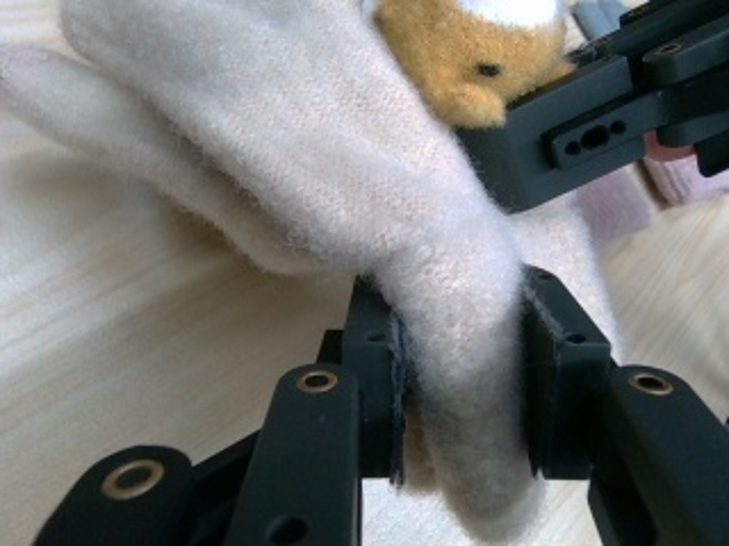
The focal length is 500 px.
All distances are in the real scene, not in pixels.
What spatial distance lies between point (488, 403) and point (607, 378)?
0.020 m

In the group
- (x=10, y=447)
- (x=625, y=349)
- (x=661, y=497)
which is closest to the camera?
(x=661, y=497)

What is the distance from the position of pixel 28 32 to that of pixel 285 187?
13.8 cm

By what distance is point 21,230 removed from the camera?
0.145 m

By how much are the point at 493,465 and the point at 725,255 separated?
299 mm

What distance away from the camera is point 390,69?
0.275 ft

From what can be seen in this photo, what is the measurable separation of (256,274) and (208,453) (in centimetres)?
5.7

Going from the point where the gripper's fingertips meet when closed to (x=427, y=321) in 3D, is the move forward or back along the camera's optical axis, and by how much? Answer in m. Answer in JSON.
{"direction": "back", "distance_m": 0.031}

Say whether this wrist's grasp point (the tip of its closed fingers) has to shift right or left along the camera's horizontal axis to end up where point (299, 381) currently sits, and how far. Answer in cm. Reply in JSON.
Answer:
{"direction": "left", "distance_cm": 2.9}

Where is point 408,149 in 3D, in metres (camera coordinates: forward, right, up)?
(0.085, 0.008, 0.021)

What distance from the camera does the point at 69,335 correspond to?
0.141 meters

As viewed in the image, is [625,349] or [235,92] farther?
[625,349]

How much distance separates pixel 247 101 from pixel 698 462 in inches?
3.19

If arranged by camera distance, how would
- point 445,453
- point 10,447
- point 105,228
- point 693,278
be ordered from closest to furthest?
point 445,453, point 10,447, point 105,228, point 693,278

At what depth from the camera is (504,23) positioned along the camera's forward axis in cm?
9.5

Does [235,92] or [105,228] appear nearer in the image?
[235,92]

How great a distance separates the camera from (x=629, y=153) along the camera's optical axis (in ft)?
0.337

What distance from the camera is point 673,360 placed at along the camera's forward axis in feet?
0.784

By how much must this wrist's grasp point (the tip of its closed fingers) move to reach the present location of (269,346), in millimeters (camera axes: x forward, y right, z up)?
(49, -50, -16)

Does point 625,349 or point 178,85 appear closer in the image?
point 178,85

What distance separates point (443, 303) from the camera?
0.263 feet

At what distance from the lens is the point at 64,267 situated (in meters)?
0.146

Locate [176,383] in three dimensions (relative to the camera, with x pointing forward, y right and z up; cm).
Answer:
(14.7, -5.4, -3.2)

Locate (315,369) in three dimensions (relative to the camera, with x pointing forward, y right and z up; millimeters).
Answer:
(73, -7, -14)

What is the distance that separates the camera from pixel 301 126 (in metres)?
0.082

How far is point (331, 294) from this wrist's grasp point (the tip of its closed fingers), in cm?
7.1
